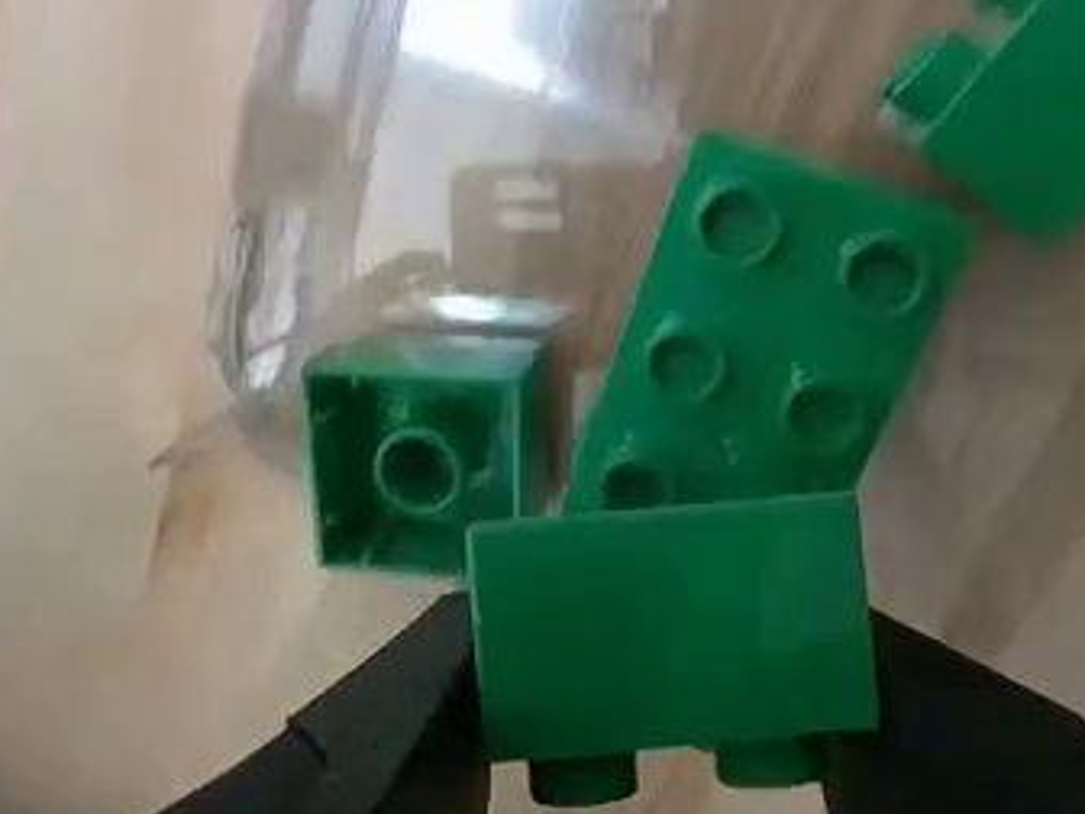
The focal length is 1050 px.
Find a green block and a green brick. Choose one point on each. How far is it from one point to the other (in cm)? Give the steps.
Green block: pixel (1031, 108), depth ≈ 11.4 cm
Green brick: pixel (802, 269), depth ≈ 11.7 cm
Difference in the image plane ≈ 3.0 cm
Depth difference = 11.7 - 11.4 = 0.3 cm
Total distance = √(difference in the image plane² + depth difference²) = √(3.0² + 0.3²) = 3.0 cm
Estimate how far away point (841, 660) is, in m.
0.081
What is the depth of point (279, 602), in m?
0.200
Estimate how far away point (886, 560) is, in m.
0.178
